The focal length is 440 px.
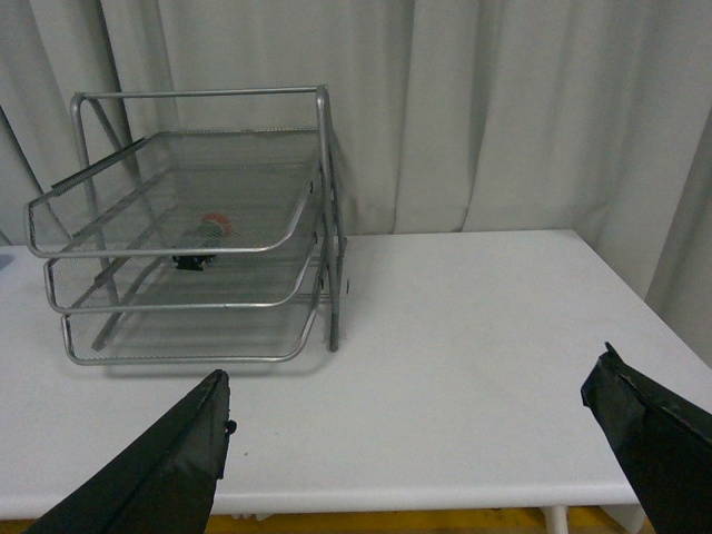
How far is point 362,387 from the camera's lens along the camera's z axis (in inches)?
17.86

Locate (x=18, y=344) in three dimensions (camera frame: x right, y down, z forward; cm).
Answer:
(-40.5, 8.6, 52.6)

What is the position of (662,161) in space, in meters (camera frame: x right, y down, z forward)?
(0.417, -0.151, 0.598)

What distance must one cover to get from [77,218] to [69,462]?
231mm

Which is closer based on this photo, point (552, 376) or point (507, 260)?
point (552, 376)

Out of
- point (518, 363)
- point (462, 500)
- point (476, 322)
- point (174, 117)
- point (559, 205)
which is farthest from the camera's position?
point (559, 205)

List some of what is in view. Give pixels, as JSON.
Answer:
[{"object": "rack", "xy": [190, 279]}, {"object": "button", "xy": [209, 230]}]

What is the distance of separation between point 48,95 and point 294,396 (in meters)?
0.542

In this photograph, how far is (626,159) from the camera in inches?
25.37

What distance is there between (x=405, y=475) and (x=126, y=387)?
0.301 metres

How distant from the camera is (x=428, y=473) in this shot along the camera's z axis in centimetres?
36.7

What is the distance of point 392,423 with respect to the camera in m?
0.414

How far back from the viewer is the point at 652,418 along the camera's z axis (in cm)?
8.1

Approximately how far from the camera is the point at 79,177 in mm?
453

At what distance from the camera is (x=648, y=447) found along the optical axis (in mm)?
83

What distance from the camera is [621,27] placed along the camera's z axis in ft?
1.873

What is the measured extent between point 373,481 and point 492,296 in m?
0.311

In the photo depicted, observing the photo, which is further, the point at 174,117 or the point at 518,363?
the point at 174,117
